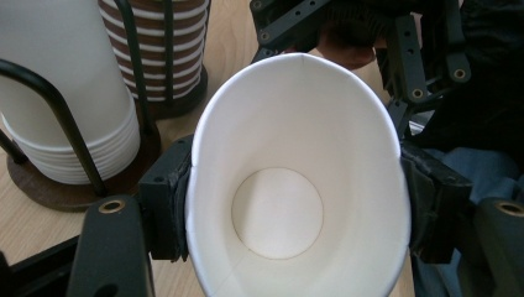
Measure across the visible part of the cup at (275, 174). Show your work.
True size: about 6.3 cm
Opposite edges: (192, 174), (403, 174)
Apparent size = 403 - 192 = 211 px
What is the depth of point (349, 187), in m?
0.103
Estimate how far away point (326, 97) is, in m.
0.094
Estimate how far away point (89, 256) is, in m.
0.051
